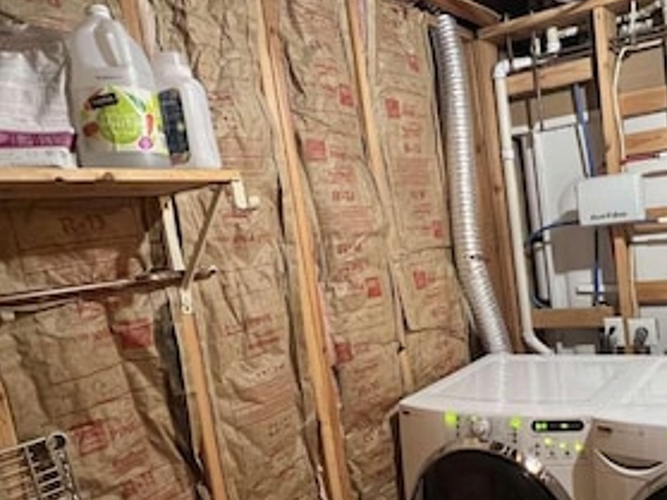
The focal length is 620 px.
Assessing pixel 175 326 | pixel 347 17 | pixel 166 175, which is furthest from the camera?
pixel 347 17

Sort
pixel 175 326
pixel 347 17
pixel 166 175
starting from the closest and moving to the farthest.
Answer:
pixel 166 175 < pixel 175 326 < pixel 347 17

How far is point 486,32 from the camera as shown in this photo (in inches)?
96.5

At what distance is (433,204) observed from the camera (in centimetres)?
227

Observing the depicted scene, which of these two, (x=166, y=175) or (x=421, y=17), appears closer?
(x=166, y=175)

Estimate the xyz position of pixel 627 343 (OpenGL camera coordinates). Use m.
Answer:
(1.12, -0.35, -2.13)

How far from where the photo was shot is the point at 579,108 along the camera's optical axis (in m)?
2.31

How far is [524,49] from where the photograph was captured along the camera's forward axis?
2.53 m

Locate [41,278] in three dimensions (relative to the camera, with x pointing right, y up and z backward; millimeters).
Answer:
(-524, -65, -1368)

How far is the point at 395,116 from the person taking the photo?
2170 mm

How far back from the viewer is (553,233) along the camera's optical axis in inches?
95.7

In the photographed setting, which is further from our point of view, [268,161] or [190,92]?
[268,161]

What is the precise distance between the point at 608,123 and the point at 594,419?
1.22 m

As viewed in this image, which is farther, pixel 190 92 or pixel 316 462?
pixel 316 462

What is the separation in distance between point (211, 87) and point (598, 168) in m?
1.45

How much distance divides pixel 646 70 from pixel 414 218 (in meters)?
1.04

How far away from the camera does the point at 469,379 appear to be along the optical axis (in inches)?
79.0

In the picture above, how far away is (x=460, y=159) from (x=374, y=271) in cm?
59

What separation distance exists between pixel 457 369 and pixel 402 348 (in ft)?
1.11

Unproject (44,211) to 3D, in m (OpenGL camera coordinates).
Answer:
(-0.52, 0.06, -1.39)

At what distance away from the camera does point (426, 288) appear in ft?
7.19

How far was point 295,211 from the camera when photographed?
179 cm

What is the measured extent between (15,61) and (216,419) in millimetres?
819
